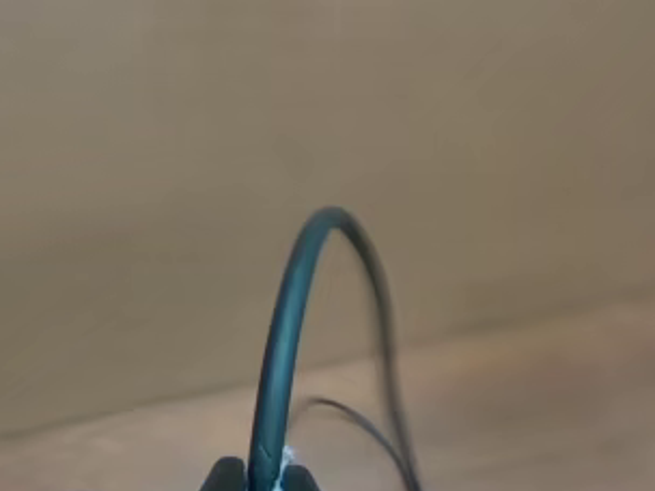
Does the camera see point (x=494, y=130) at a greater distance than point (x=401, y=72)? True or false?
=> true
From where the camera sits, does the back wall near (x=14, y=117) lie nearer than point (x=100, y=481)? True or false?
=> true
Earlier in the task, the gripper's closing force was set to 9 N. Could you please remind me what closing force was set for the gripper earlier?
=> 9 N
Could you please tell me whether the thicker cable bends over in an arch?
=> Yes, it does.
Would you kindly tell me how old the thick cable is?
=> I can't tell the cable's age from this photo.
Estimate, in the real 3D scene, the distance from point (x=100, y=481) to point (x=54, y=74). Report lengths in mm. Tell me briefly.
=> Close to 400 mm.
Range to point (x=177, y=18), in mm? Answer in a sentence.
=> Point (x=177, y=18) sits about 459 mm away.
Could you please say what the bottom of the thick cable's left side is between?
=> It is between the two dark gripper tips at the bottom edge of the photo.
